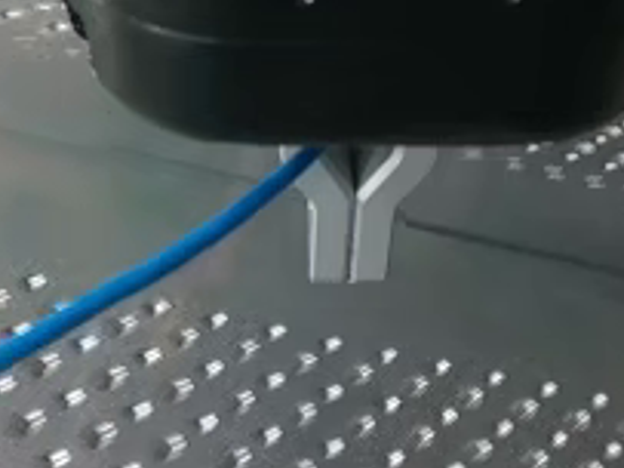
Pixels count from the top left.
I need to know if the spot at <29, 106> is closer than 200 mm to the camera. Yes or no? No
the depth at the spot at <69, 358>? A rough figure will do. 279 mm
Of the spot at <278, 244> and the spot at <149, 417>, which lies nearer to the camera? The spot at <149, 417>
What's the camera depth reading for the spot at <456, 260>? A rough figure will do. 365 mm
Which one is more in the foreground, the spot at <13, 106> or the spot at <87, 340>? The spot at <87, 340>
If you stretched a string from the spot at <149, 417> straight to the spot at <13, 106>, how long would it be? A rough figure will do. 142 mm
